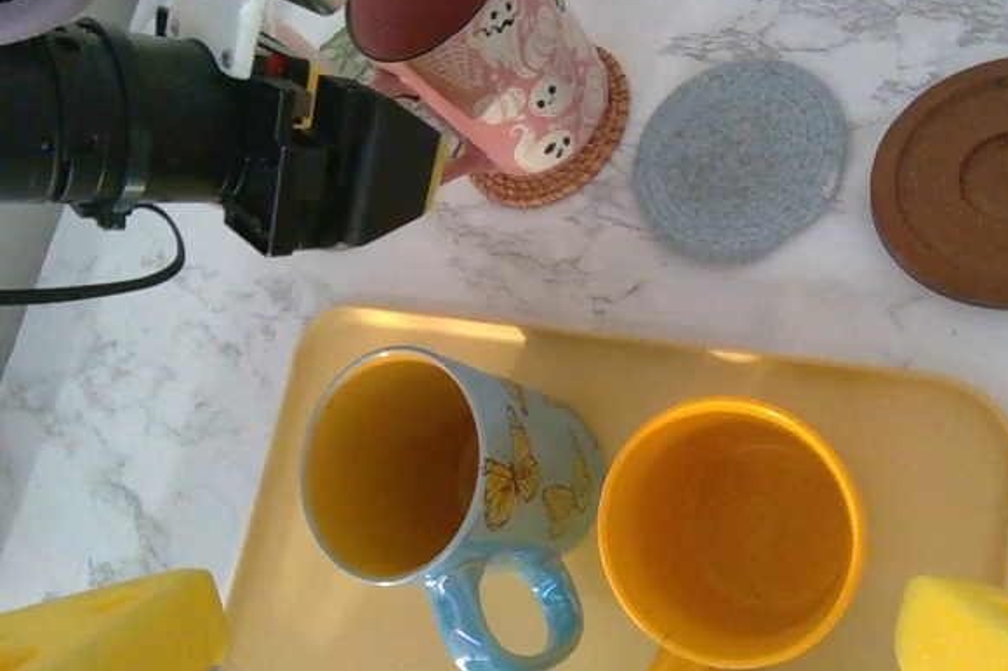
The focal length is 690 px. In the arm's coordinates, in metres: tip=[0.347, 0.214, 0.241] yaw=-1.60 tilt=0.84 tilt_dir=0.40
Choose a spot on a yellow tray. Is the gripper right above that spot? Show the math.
Yellow tray: pixel (939, 444)
Where the gripper would land: (783, 580)
Gap right in the image ≈ 0.065 m
Gap up in the image ≈ 0.052 m
Image right, in the arm's axes = (cos(yaw), sin(yaw)) = (cos(-1.60), sin(-1.60)) = (-0.029, -1.000)
Image up, in the arm's axes = (-sin(yaw), cos(yaw)) = (1.000, -0.029)
Move = gap right × image right + gap up × image up = 0.065 × (-0.029, -1.000) + 0.052 × (1.000, -0.029) = (0.050, -0.067) m
Goal = tip + move = (0.347, 0.214) + (0.050, -0.067) = (0.397, 0.147) m
Distance to move = √(0.050² + (-0.067)²) = 0.084 m
Lined up (within 0.02 m)? 0.084 ≥ 0.02, so no
